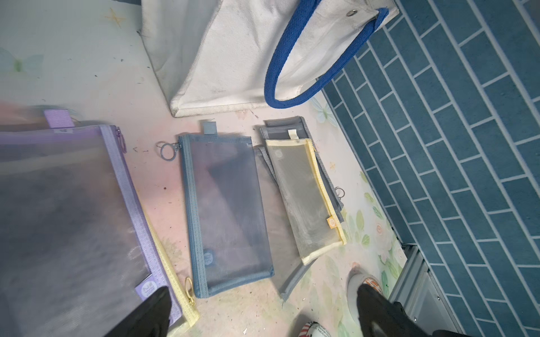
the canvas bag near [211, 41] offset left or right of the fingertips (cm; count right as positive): -6.0
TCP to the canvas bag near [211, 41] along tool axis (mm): 197
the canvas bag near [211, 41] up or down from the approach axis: up
